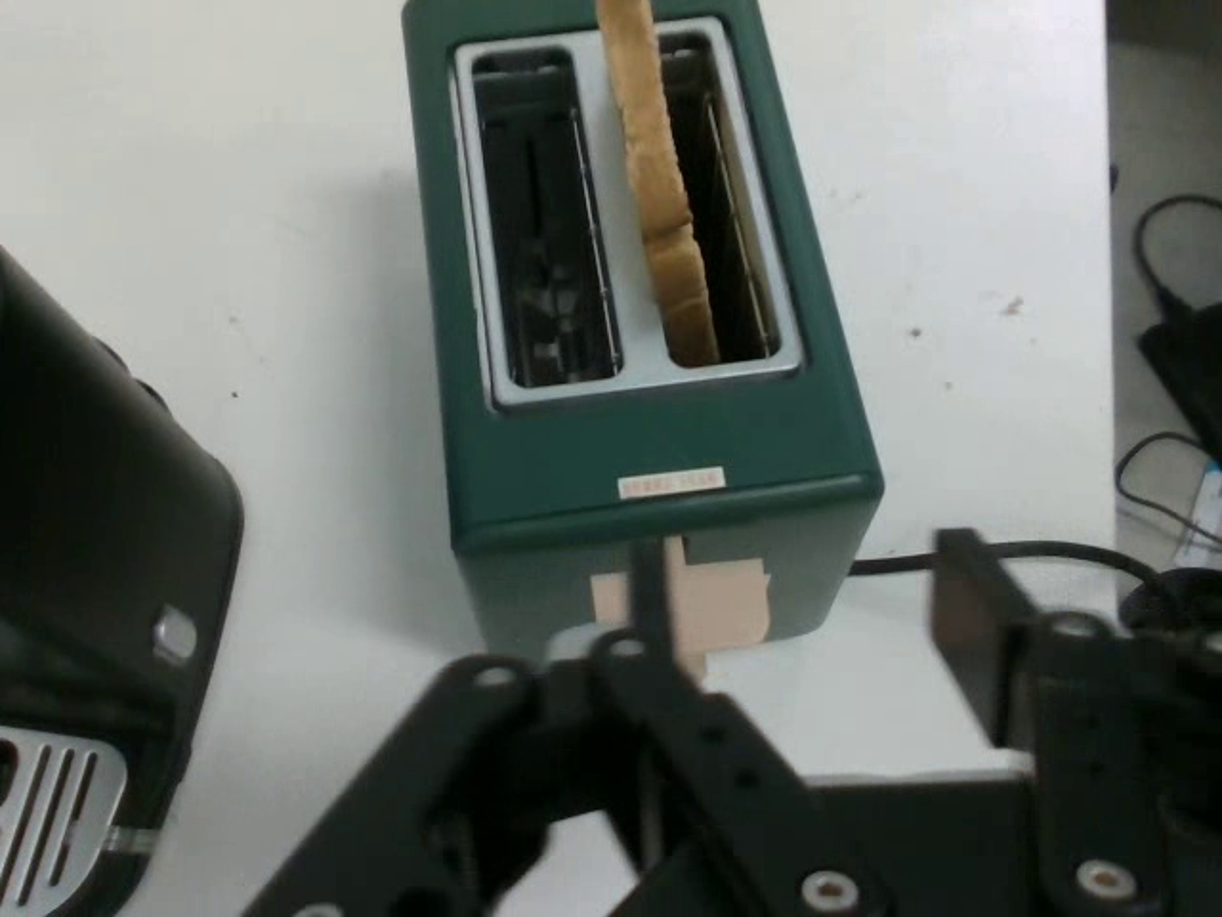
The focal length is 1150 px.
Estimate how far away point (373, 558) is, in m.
0.484
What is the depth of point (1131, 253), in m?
1.248
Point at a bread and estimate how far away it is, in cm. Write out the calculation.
Location: (659, 180)
Endpoints: (633, 186), (679, 177)
Apparent span = √((679 − 633)² + (186 − 177)²) = 47 px
True span ≈ 1.3 cm
Distance from the camera = focal length × true span ÷ apparent span = 1150 × 1.3 ÷ 47 = 31.8 cm
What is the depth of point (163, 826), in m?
0.439
